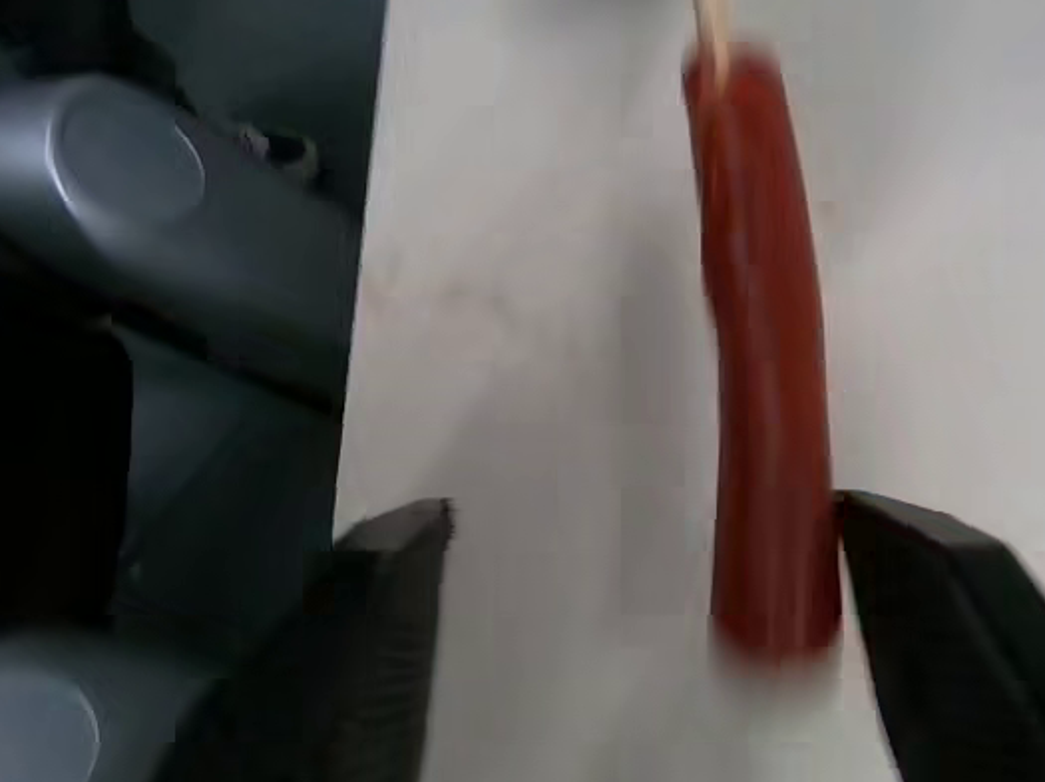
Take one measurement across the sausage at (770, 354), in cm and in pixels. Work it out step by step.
Physical span ≈ 1.3 cm
Opposite edges: (720, 357), (823, 351)
Span in pixels = sqrt((823 - 720)^2 + (357 - 351)^2) = 103 px
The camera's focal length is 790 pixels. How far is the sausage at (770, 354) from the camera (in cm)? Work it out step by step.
Depth = focal length * physical span / span in pixels = 790 * 1.3 / 103 = 10.0 cm
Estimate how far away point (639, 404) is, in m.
0.165
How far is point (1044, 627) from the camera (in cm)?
6.5
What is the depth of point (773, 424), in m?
0.095
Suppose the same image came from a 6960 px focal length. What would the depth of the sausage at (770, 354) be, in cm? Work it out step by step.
Depth = focal length * physical span / span in pixels = 6960 * 1.3 / 103 = 87.8 cm
